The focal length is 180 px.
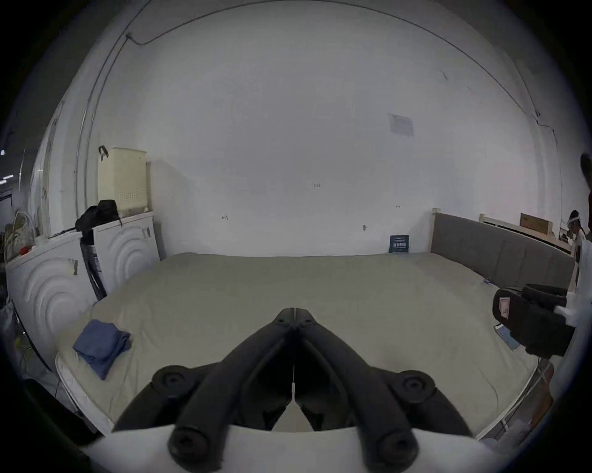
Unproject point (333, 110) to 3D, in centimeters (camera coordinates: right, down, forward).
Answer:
(25.1, -85.7, 96.0)

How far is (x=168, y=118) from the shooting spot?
3.046ft

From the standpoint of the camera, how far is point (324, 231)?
1.158m

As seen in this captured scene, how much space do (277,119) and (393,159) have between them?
33.32 inches

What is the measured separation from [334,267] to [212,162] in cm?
104.4

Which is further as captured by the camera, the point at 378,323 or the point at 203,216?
the point at 203,216

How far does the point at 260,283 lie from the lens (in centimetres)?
77.1

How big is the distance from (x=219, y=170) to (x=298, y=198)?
0.575 m

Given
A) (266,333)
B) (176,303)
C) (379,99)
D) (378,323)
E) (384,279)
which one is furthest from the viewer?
(379,99)

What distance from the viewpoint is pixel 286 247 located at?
1180 millimetres

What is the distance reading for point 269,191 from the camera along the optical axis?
1.096 meters

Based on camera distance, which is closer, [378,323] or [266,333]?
[266,333]

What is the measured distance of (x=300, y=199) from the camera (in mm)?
1110

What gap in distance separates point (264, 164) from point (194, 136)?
60.2cm

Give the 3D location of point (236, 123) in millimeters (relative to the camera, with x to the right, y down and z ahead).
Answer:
(-403, -773, 977)

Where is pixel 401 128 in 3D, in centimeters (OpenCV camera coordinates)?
(77.5, -80.6, 97.7)

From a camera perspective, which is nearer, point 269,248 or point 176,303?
point 176,303

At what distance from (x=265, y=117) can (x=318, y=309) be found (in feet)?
3.792

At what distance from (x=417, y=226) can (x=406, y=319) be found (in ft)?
3.126

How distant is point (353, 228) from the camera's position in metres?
1.156

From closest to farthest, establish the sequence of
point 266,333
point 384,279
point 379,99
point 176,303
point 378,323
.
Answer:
point 266,333, point 378,323, point 176,303, point 384,279, point 379,99

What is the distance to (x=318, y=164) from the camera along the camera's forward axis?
1057 millimetres

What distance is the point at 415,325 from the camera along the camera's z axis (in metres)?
0.436
